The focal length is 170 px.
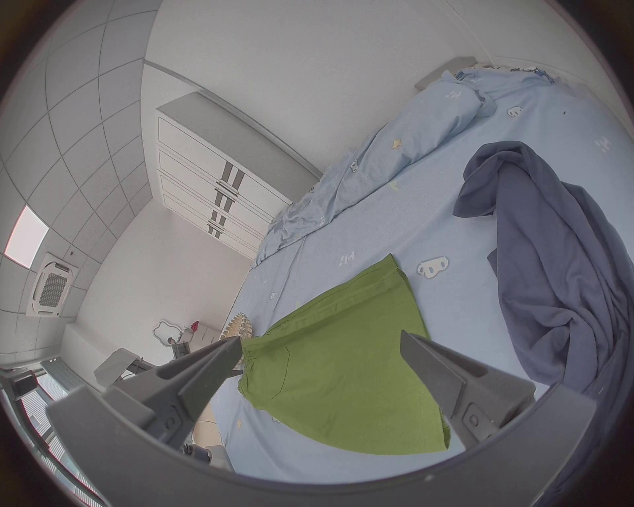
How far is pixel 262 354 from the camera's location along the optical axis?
1.356 ft

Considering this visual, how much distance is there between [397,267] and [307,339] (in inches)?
8.88

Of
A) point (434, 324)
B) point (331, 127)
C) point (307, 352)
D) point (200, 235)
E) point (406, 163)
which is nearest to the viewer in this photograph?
point (434, 324)

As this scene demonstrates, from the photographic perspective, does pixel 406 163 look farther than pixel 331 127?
No

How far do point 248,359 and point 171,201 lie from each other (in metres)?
2.52

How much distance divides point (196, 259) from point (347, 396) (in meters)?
3.68

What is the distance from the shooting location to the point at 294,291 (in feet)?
1.84

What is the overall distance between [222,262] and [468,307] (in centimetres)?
369.7

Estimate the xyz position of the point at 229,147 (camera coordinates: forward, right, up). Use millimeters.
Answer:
(1172, -706, 874)

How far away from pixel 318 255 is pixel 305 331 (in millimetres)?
279

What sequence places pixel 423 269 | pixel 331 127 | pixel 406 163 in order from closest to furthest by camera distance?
1. pixel 423 269
2. pixel 406 163
3. pixel 331 127

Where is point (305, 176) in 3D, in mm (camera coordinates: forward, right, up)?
(1608, -105, 773)

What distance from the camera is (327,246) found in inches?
21.60

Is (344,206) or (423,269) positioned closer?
(423,269)

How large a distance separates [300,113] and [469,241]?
158.0 centimetres

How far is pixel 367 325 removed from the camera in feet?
0.83

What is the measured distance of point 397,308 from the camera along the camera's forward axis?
9.21 inches

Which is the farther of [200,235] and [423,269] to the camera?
[200,235]

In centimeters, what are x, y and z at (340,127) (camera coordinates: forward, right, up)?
(122.2, 20.5, 106.3)

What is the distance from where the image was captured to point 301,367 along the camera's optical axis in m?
0.30

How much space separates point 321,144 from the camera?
1.41 metres

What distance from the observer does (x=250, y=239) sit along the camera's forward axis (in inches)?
83.97

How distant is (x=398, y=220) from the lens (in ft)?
1.12
